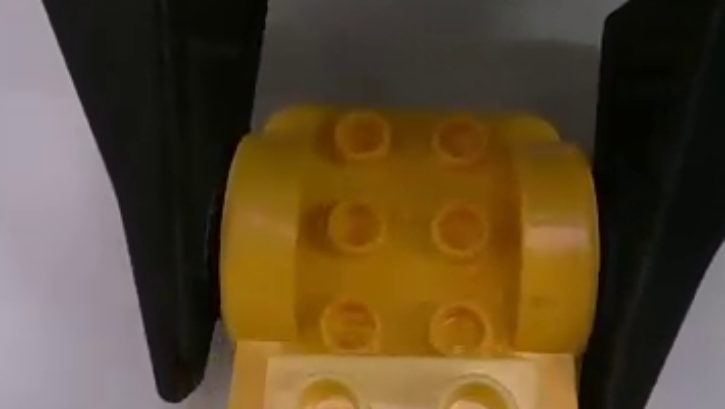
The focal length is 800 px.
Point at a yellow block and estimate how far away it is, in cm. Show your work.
Position in the image: (389, 234)
Edge pixels: (224, 225), (597, 243)
Apparent span = √((597 - 224)² + (243 - 225)²) = 373 px
True span ≈ 4.7 cm
Distance from the camera = focal length × true span / apparent span = 800 × 4.7 / 373 = 10.1 cm
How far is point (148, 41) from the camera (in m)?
0.101
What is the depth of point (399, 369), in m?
0.095
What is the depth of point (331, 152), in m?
0.107
